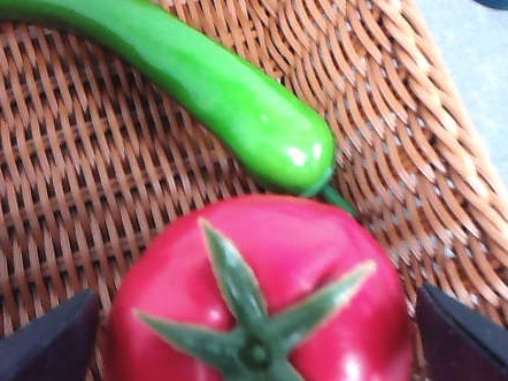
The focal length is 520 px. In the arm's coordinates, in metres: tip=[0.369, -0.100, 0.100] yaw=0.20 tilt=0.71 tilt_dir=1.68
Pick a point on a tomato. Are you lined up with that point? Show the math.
Tomato: pixel (258, 329)
Spot straight below the gripper: (263, 301)
Gap right in the picture ~ -0.001 m
Gap up in the picture ~ -0.007 m
Picture right, in the arm's axes = (cos(yaw), sin(yaw)) = (cos(0.20), sin(0.20)) = (0.980, 0.199)
Picture up, in the arm's axes = (-sin(yaw), cos(yaw)) = (-0.199, 0.980)
Move = gap right * picture right + gap up * picture up = -0.001 * (0.980, 0.199) + (-0.007) * (-0.199, 0.980) = (0.000, -0.007) m
Goal = tip + move = (0.369, -0.100) + (0.000, -0.007) = (0.369, -0.107) m
Distance to move = sqrt(0.000**2 + (-0.007)**2) = 0.007 m
Lined up (within 0.02 m)? 0.007 < 0.02, so yes
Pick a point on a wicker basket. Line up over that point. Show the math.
Wicker basket: pixel (22, 187)
Spot straight below the gripper: (263, 301)
Gap right in the picture ~ -0.081 m
Gap up in the picture ~ 0.046 m
Picture right, in the arm's axes = (cos(yaw), sin(yaw)) = (cos(0.20), sin(0.20)) = (0.980, 0.199)
Picture up, in the arm's axes = (-sin(yaw), cos(yaw)) = (-0.199, 0.980)
Move = gap right * picture right + gap up * picture up = -0.081 * (0.980, 0.199) + 0.046 * (-0.199, 0.980) = (-0.089, 0.029) m
Goal = tip + move = (0.369, -0.100) + (-0.089, 0.029) = (0.280, -0.071) m
Distance to move = sqrt((-0.089)**2 + 0.029**2) = 0.094 m
Lined up before the move (within 0.02 m)? 0.094 >= 0.02, so no
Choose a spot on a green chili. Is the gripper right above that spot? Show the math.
Green chili: pixel (146, 59)
Spot straight below the gripper: (263, 301)
Gap right in the picture ~ -0.036 m
Gap up in the picture ~ 0.083 m
Picture right, in the arm's axes = (cos(yaw), sin(yaw)) = (cos(0.20), sin(0.20)) = (0.980, 0.199)
Picture up, in the arm's axes = (-sin(yaw), cos(yaw)) = (-0.199, 0.980)
Move = gap right * picture right + gap up * picture up = -0.036 * (0.980, 0.199) + 0.083 * (-0.199, 0.980) = (-0.052, 0.074) m
Goal = tip + move = (0.369, -0.100) + (-0.052, 0.074) = (0.317, -0.026) m
Distance to move = sqrt((-0.052)**2 + 0.074**2) = 0.090 m
Lined up (within 0.02 m)? 0.090 >= 0.02, so no
